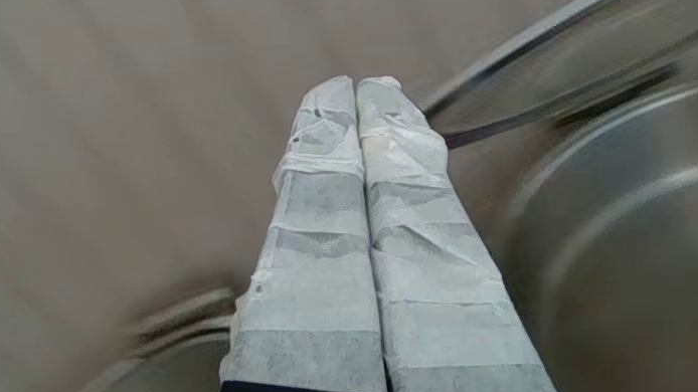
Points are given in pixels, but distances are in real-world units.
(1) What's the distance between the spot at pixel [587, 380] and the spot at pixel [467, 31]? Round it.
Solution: About 11 inches.
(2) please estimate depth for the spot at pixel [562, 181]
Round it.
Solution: About 21 inches.
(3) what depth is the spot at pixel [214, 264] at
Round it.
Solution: About 25 inches.
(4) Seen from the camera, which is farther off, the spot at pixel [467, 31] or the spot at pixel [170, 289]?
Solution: The spot at pixel [170, 289].
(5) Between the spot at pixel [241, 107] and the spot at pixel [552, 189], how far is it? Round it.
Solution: About 10 inches.
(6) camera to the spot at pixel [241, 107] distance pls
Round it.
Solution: About 21 inches.
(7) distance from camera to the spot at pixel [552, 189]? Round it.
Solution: About 20 inches.
